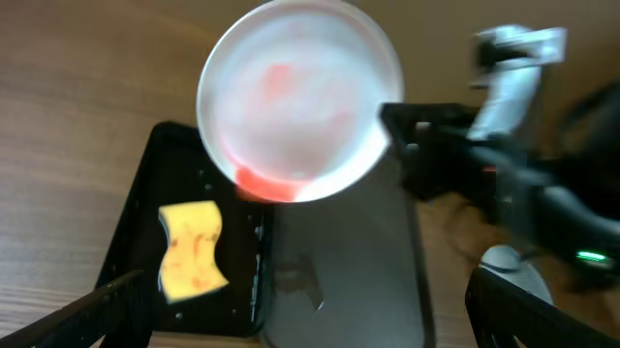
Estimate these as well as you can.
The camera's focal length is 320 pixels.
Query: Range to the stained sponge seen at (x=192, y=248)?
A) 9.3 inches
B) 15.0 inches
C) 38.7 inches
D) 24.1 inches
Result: B)
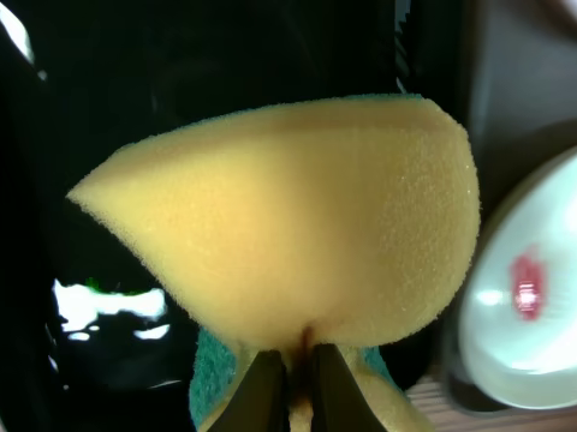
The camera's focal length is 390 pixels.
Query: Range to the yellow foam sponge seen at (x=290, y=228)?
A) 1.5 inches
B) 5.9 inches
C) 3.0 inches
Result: C)
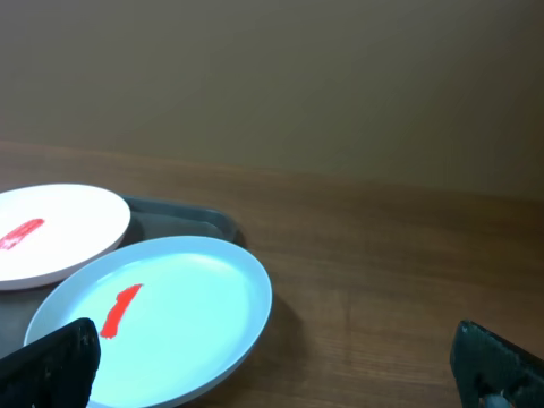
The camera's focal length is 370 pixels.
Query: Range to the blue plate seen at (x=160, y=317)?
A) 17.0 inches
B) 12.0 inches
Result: B)
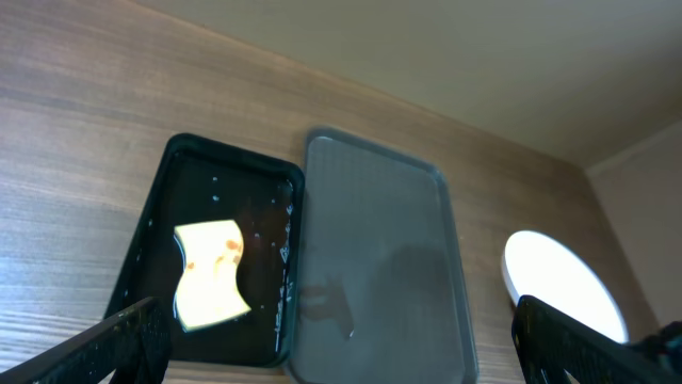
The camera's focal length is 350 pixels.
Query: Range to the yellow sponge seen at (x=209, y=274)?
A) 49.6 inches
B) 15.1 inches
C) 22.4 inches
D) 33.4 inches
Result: B)
